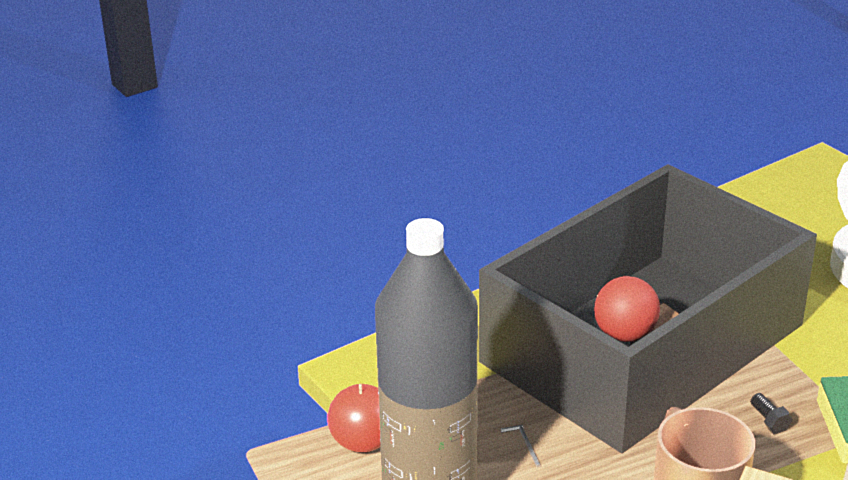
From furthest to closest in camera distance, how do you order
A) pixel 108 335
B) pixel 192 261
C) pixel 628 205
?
pixel 192 261, pixel 108 335, pixel 628 205

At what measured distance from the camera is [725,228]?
1601mm

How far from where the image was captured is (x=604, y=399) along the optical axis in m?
1.41

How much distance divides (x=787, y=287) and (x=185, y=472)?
1236 mm

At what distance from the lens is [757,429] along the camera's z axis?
144.8 cm

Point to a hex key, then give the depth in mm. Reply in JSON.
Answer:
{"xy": [525, 439], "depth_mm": 1435}

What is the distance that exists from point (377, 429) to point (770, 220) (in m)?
0.49

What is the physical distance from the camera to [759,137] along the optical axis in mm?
3322

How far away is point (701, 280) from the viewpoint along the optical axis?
1656 mm

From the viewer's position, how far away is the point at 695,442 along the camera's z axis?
4.385 feet

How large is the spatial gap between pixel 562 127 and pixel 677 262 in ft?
5.64

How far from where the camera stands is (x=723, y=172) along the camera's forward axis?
319.6cm

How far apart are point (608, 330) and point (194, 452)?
1.17 meters

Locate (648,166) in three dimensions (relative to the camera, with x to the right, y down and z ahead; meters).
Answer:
(0.498, -0.163, 3.222)

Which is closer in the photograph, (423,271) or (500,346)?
(423,271)

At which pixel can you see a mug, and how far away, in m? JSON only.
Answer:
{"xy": [702, 445], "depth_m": 1.338}

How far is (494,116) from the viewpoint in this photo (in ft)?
11.23

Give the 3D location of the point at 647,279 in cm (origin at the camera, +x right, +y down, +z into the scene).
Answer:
(25.5, 4.5, 165.9)

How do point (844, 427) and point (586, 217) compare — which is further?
point (586, 217)
